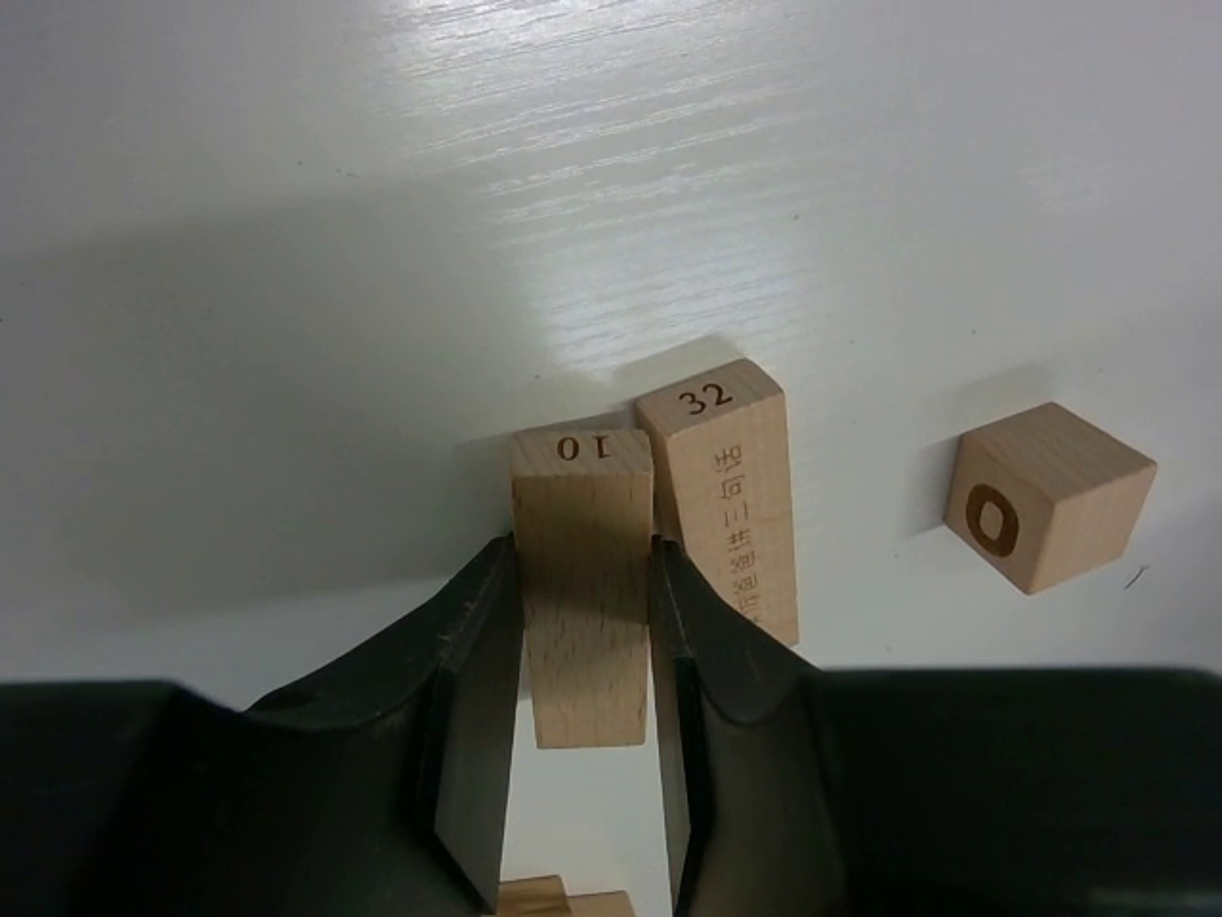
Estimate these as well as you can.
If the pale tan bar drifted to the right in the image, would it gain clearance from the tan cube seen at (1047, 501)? No.
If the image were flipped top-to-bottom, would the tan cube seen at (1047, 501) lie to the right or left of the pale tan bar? Right.
